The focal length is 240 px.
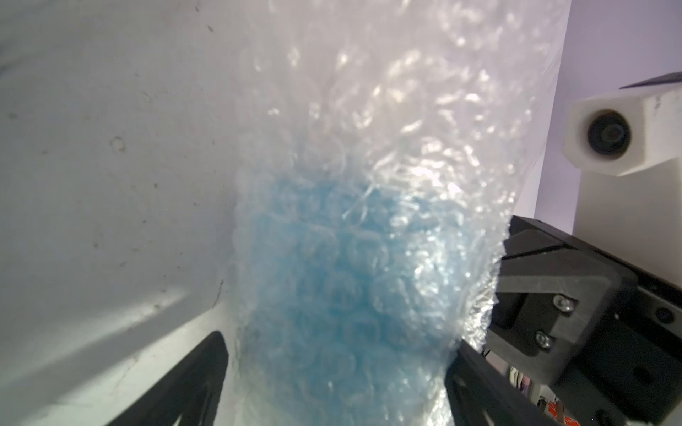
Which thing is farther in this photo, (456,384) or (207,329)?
(207,329)

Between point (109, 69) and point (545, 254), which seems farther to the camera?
point (545, 254)

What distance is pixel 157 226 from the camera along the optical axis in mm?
89

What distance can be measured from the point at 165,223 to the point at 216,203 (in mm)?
19

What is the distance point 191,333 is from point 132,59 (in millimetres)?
100

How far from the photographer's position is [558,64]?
1.371 feet

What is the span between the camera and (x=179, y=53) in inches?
3.24

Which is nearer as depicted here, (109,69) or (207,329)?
(109,69)

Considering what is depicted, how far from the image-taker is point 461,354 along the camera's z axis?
0.263 feet

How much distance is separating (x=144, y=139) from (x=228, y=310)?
0.08 metres

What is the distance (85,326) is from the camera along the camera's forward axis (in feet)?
0.27

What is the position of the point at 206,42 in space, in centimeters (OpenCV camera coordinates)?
(-4.7, -5.7, 8.6)

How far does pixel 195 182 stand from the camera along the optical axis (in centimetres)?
9.4

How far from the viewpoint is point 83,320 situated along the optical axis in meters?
0.08

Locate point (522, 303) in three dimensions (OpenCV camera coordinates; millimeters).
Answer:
(107, 51, 138)

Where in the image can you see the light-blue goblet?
[325,258]

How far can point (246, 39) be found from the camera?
9.4cm

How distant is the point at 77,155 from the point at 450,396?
144 mm
